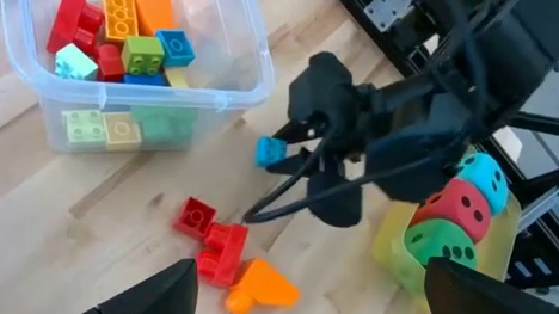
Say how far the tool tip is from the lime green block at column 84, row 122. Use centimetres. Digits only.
33.0

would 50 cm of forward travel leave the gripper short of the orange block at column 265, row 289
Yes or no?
No.

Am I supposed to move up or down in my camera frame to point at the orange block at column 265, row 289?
down

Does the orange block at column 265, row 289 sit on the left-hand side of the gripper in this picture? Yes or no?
Yes.

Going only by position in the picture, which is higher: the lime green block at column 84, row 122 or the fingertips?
The lime green block at column 84, row 122.

